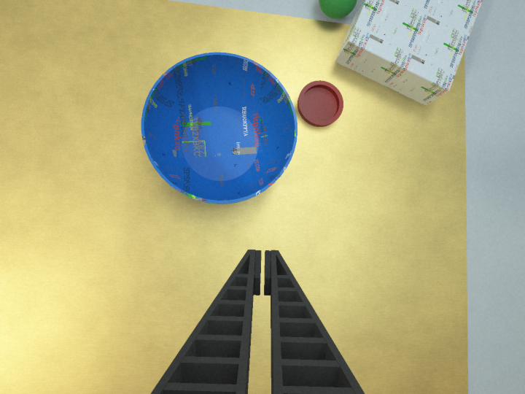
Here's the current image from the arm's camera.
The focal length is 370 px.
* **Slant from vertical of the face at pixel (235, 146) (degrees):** 90 deg
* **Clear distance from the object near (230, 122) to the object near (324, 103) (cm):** 4cm
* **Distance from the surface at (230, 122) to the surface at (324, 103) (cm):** 11cm
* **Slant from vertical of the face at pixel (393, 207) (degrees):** 90 deg
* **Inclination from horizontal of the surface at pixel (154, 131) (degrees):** 70 deg
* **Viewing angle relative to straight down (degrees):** 10 deg
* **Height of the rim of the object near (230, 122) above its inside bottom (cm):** 6cm
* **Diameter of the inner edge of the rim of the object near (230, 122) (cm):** 14cm
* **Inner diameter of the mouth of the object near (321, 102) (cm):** 4cm
